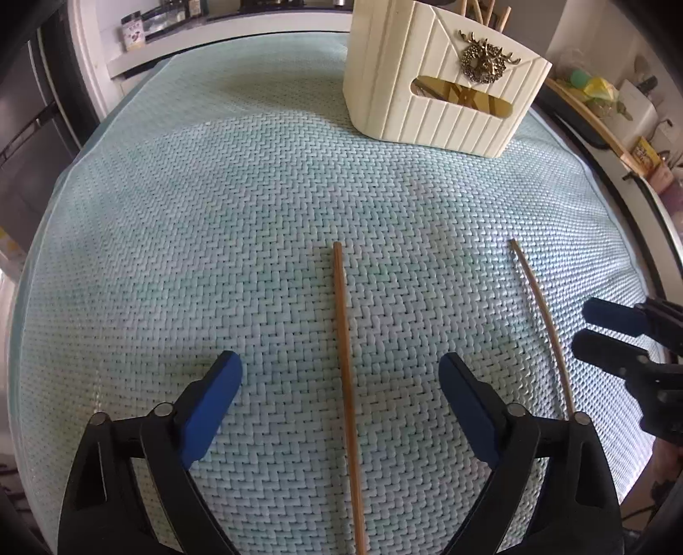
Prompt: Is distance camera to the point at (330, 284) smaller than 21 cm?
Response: yes

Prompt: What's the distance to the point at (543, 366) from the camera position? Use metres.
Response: approx. 0.123 m

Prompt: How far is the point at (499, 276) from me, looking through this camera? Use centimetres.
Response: approx. 14.8 cm

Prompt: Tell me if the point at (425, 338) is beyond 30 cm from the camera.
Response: no

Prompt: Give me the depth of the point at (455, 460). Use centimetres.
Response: approx. 10.0 cm

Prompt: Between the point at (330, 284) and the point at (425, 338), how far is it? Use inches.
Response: approx. 2.2 in

